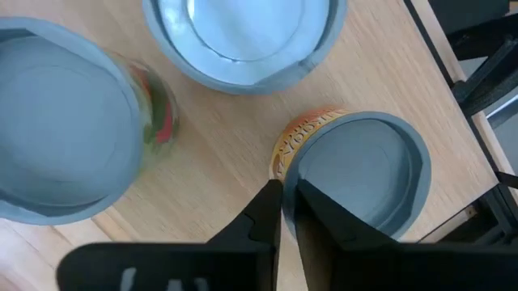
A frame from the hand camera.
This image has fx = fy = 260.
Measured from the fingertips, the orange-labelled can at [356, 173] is 3.5cm away.
